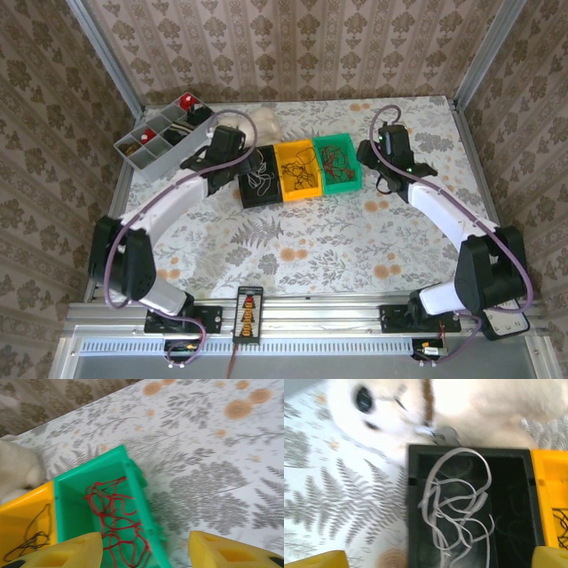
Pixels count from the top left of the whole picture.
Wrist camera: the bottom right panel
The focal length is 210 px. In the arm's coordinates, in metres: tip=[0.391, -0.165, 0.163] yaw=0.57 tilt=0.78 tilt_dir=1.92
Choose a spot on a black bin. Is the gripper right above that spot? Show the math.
Black bin: at (513, 530)
Going straight down, the gripper lands at: (419, 554)
Gap right in the image ≈ 0.100 m
Gap up in the image ≈ 0.020 m
Image right, in the arm's axes = (cos(yaw), sin(yaw)) = (cos(0.57), sin(0.57)) = (0.842, 0.540)
Image up, in the arm's axes = (-sin(yaw), cos(yaw)) = (-0.540, 0.842)
Move = gap right · image right + gap up · image up = 0.100 · (0.842, 0.540) + 0.020 · (-0.540, 0.842) = (0.073, 0.071) m
Target = tip + move = (0.391, -0.165) + (0.073, 0.071) = (0.464, -0.094) m
Length of the move = √(0.073² + 0.071²) = 0.102 m
Lined up (within 0.02 m)? 0.102 ≥ 0.02, so no
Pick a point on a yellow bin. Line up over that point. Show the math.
Yellow bin: at (543, 477)
Going straight down, the gripper lands at: (419, 554)
Gap right in the image ≈ 0.116 m
Gap up in the image ≈ 0.067 m
Image right, in the arm's axes = (cos(yaw), sin(yaw)) = (cos(0.57), sin(0.57)) = (0.842, 0.540)
Image up, in the arm's axes = (-sin(yaw), cos(yaw)) = (-0.540, 0.842)
Move = gap right · image right + gap up · image up = 0.116 · (0.842, 0.540) + 0.067 · (-0.540, 0.842) = (0.061, 0.119) m
Target = tip + move = (0.391, -0.165) + (0.061, 0.119) = (0.452, -0.046) m
Length of the move = √(0.061² + 0.119²) = 0.134 m
Already lined up (within 0.02 m)? 0.134 ≥ 0.02, so no
